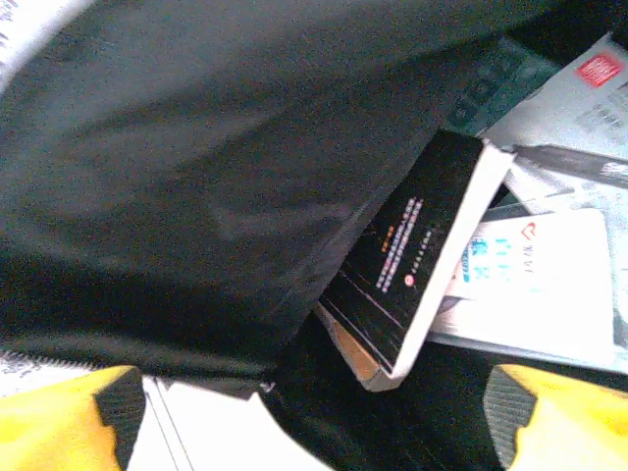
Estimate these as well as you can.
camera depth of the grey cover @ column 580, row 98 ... 206 mm
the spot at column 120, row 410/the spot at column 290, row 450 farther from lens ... The spot at column 290, row 450
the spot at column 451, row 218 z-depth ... 217 mm
